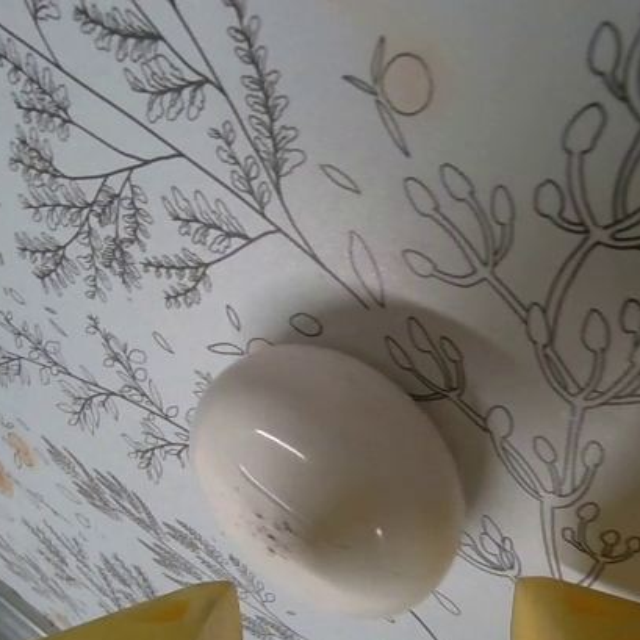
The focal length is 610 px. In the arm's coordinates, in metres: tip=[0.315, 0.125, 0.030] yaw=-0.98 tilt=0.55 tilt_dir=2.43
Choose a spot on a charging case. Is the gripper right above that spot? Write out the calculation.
Charging case: pixel (329, 478)
Spot straight below the gripper: (382, 599)
Gap right in the image ≈ -0.009 m
Gap up in the image ≈ 0.021 m
Image right, in the arm's axes = (cos(yaw), sin(yaw)) = (cos(-0.98), sin(-0.98)) = (0.557, -0.830)
Image up, in the arm's axes = (-sin(yaw), cos(yaw)) = (0.830, 0.557)
Move = gap right × image right + gap up × image up = -0.009 × (0.557, -0.830) + 0.021 × (0.830, 0.557) = (0.012, 0.019) m
New position = tip + move = (0.315, 0.125) + (0.012, 0.019) = (0.327, 0.144) m
Distance to move = √(0.012² + 0.019²) = 0.022 m
Lined up (within 0.02 m)? 0.022 ≥ 0.02, so no
